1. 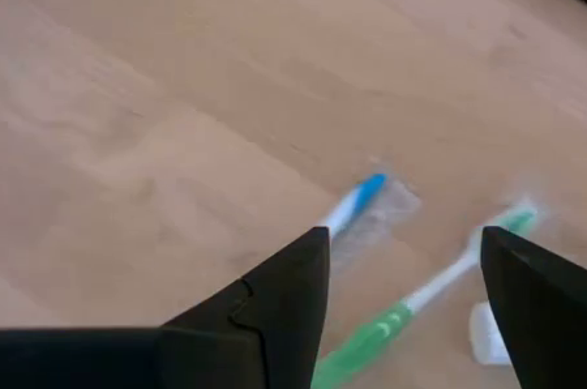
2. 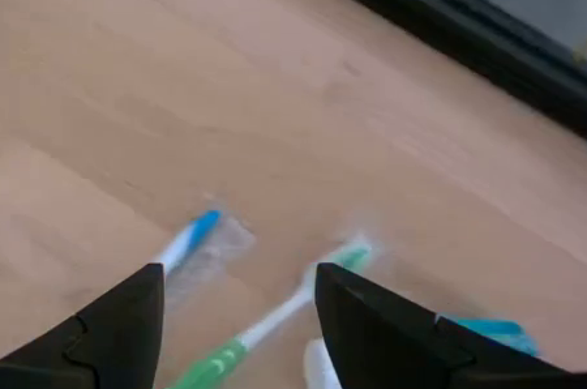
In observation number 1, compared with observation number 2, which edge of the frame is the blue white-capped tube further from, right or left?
left

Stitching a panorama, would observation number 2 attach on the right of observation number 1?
yes

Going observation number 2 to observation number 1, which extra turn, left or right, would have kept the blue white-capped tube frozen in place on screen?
right

